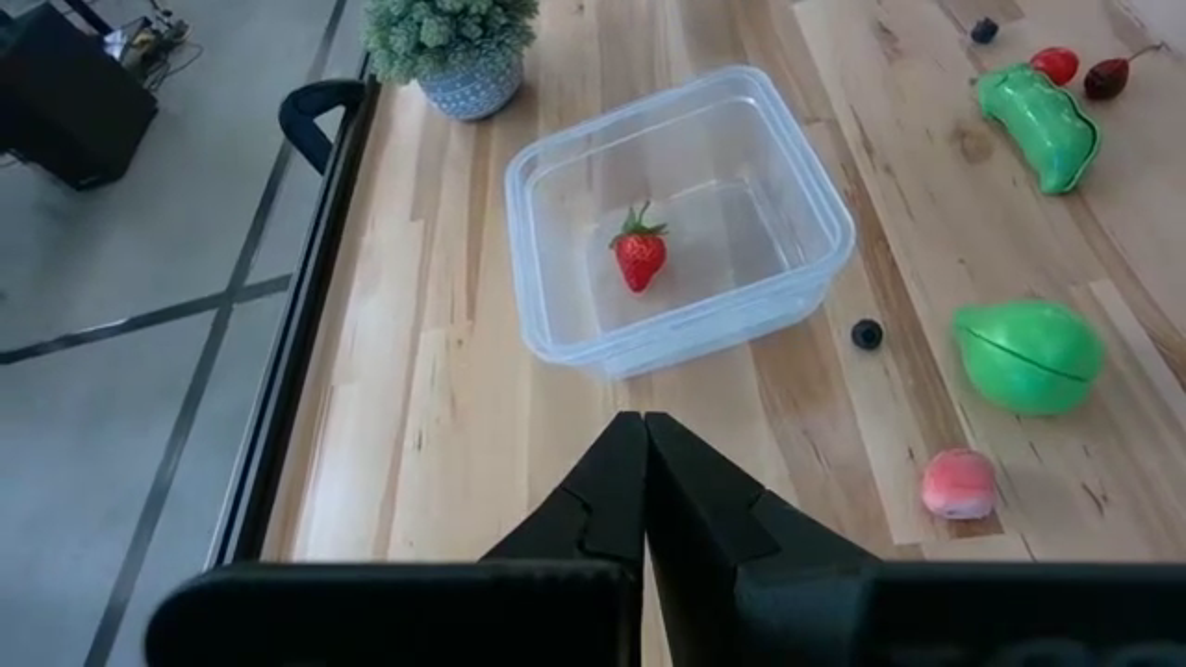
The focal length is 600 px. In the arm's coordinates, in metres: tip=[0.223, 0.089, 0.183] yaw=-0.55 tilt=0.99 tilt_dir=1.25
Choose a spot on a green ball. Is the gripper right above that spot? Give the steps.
Green ball: at (1031, 349)
Where the gripper would land: (773, 618)
Error right in the picture ≈ 0.122 m
Error up in the picture ≈ 0.086 m
Picture right, in the arm's axes = (cos(yaw), sin(yaw)) = (cos(-0.55), sin(-0.55)) = (0.853, -0.523)
Picture up, in the arm's axes = (-sin(yaw), cos(yaw)) = (0.523, 0.853)
Move = error right · picture right + error up · picture up = 0.122 · (0.853, -0.523) + 0.086 · (0.523, 0.853) = (0.149, 0.010) m
Target = tip + move = (0.223, 0.089) + (0.149, 0.010) = (0.372, 0.099) m
Length of the move = √(0.149² + 0.010²) = 0.149 m
Lined up (within 0.02 m)? 0.149 ≥ 0.02, so no
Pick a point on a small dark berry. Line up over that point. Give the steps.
Small dark berry: at (866, 330)
Where the gripper would land: (773, 618)
Error right in the picture ≈ 0.069 m
Error up in the picture ≈ 0.132 m
Picture right, in the arm's axes = (cos(yaw), sin(yaw)) = (cos(-0.55), sin(-0.55)) = (0.853, -0.523)
Picture up, in the arm's axes = (-sin(yaw), cos(yaw)) = (0.523, 0.853)
Move = error right · picture right + error up · picture up = 0.069 · (0.853, -0.523) + 0.132 · (0.523, 0.853) = (0.128, 0.077) m
Target = tip + move = (0.223, 0.089) + (0.128, 0.077) = (0.351, 0.166) m
Length of the move = √(0.128² + 0.077²) = 0.149 m
Lined up to begin with (within 0.02 m)? 0.149 ≥ 0.02, so no
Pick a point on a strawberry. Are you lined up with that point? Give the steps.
Strawberry: at (640, 249)
Where the gripper would land: (773, 618)
Error right in the picture ≈ -0.041 m
Error up in the picture ≈ 0.200 m
Picture right, in the arm's axes = (cos(yaw), sin(yaw)) = (cos(-0.55), sin(-0.55)) = (0.853, -0.523)
Picture up, in the arm's axes = (-sin(yaw), cos(yaw)) = (0.523, 0.853)
Move = error right · picture right + error up · picture up = -0.041 · (0.853, -0.523) + 0.200 · (0.523, 0.853) = (0.070, 0.192) m
Target = tip + move = (0.223, 0.089) + (0.070, 0.192) = (0.293, 0.281) m
Length of the move = √(0.070² + 0.192²) = 0.204 m
Lined up (within 0.02 m)? 0.204 ≥ 0.02, so no
